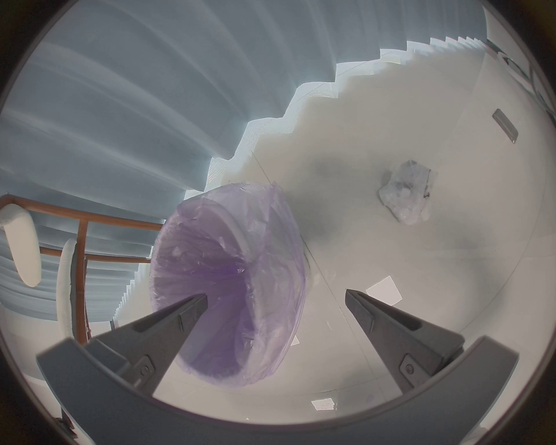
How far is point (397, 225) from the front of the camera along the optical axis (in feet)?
0.83

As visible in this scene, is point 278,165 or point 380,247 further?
point 278,165

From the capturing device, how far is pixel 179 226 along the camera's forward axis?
0.18 m

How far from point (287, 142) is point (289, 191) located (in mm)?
156

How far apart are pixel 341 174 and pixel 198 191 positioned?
51.0 cm

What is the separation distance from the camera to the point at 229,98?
1.165ft

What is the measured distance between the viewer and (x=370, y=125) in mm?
304

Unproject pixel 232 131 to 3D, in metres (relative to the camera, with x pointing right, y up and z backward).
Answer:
(-0.141, 0.290, -0.418)

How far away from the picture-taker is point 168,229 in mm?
186

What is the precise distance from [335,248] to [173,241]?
303 mm

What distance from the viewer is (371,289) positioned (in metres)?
0.25

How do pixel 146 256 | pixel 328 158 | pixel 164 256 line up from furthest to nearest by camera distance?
1. pixel 146 256
2. pixel 328 158
3. pixel 164 256

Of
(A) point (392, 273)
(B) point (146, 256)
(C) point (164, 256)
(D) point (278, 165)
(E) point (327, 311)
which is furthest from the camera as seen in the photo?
(B) point (146, 256)

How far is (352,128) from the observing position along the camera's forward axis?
32.7cm

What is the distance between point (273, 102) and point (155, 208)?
0.55 meters

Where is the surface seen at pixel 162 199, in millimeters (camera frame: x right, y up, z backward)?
(-447, 90, -488)

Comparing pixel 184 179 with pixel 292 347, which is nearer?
pixel 292 347

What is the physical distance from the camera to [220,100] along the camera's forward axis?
1.120 feet

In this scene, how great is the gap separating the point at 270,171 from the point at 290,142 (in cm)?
10.5

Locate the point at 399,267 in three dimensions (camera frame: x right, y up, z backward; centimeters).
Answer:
(24.0, -8.7, -23.6)

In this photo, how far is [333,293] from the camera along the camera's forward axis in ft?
0.95

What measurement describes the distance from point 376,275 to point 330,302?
0.11 meters

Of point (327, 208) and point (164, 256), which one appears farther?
point (327, 208)
